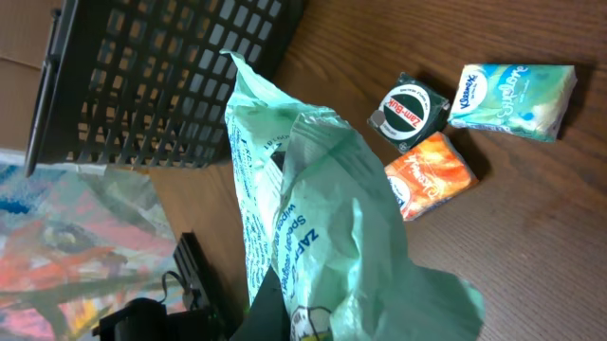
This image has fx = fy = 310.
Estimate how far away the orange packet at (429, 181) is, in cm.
26.9
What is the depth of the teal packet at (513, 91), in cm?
23.2
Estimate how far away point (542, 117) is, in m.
0.215
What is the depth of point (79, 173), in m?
0.808
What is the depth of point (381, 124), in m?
0.318
